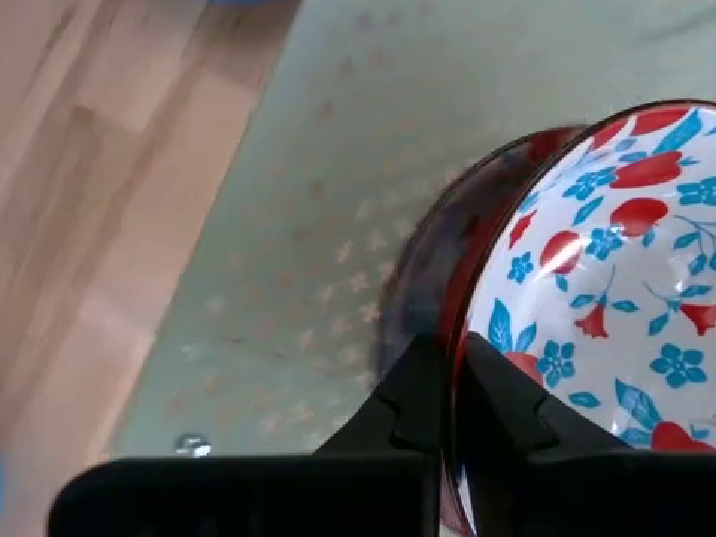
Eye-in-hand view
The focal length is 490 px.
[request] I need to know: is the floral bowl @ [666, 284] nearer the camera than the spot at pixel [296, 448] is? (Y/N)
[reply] Y
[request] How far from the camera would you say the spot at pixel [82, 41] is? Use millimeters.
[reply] ~272 millimeters
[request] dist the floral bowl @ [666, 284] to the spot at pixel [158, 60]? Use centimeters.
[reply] ~27.4 centimeters
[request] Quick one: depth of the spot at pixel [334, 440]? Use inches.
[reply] ~2.4 inches
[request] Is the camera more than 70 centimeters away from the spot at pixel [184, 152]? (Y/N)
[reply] N
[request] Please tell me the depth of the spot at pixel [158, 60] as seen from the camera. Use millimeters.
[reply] ~280 millimeters
